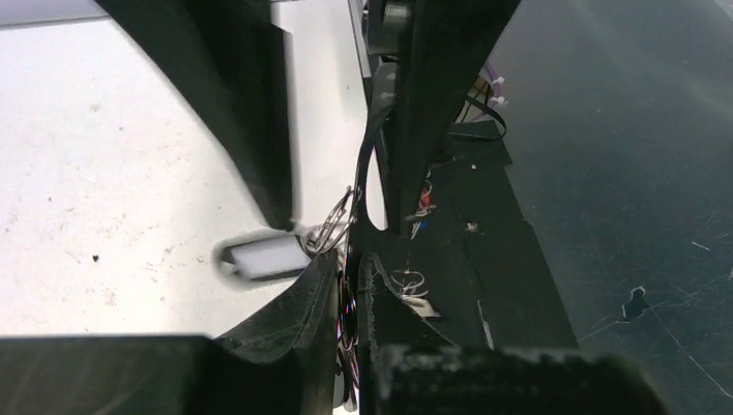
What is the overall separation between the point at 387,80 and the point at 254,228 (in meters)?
0.208

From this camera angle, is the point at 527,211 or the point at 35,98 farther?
the point at 35,98

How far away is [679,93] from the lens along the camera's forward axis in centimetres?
52.1

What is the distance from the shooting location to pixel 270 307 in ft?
0.310

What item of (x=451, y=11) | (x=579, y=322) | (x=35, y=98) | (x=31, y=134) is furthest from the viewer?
(x=35, y=98)

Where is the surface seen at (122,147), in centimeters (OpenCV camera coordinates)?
(-26.9, -6.6, 49.2)

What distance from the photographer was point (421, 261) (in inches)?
15.84

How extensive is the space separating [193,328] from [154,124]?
0.257m

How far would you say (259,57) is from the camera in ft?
0.353

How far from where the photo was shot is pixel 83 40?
60.4cm

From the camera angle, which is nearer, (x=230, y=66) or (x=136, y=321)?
(x=230, y=66)

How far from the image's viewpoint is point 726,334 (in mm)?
360

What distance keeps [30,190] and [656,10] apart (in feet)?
2.657

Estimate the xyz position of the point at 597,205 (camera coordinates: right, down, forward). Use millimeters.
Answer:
(225, -2, 434)

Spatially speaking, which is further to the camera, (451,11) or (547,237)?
(547,237)

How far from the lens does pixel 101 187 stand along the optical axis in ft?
1.510

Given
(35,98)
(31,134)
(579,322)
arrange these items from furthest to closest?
1. (35,98)
2. (31,134)
3. (579,322)

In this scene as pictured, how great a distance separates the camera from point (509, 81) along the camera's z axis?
537mm

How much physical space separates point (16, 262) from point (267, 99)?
432mm

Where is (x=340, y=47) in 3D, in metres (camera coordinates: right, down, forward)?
(-0.034, -0.208, 0.582)

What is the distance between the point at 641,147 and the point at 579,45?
178 millimetres

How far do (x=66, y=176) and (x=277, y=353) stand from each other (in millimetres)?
510

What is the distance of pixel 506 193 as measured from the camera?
44.2 cm
